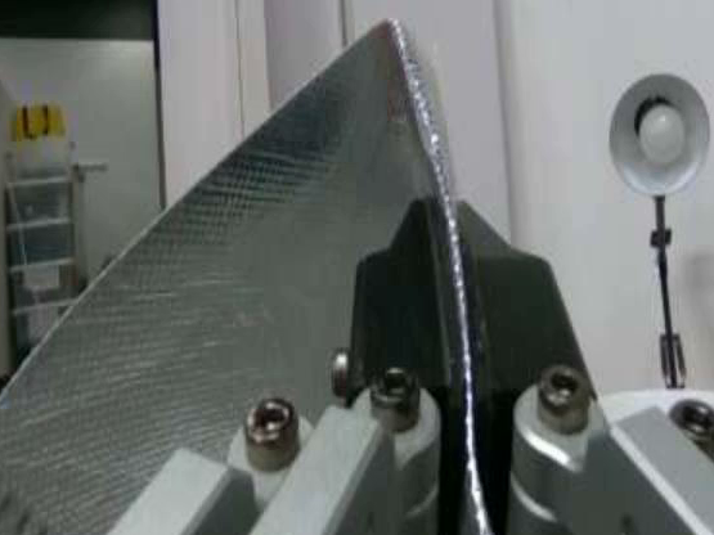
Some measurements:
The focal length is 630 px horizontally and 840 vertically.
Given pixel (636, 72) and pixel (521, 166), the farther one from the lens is pixel (521, 166).
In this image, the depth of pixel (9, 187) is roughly 3.59 m.
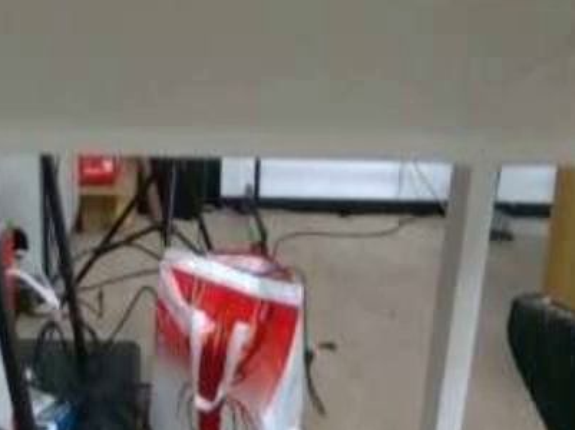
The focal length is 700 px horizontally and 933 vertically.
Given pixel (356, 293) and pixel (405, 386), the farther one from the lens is pixel (356, 293).
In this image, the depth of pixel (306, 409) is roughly 1.64 m.
